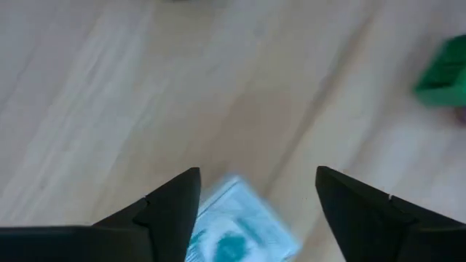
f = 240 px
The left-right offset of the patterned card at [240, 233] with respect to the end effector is 0.007 meters to the left.
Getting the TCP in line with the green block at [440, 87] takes 0.129 meters to the right and 0.031 meters up.
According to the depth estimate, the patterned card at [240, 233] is 0.151 meters from the camera.
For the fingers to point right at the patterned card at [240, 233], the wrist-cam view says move down.
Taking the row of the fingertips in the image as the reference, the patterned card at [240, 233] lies below it.
